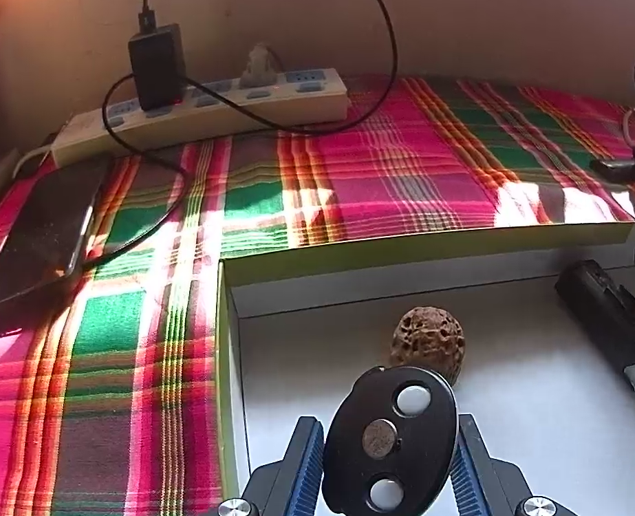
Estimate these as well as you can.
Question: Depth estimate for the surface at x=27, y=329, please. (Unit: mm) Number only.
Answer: 186

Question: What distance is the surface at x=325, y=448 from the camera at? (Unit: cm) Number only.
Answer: 10.8

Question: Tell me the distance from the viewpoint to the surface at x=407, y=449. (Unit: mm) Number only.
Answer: 97

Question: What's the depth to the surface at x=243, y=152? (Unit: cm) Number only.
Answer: 30.2

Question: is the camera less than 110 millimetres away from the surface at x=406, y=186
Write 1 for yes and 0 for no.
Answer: 0

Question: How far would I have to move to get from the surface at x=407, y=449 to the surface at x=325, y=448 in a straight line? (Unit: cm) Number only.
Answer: 2.4

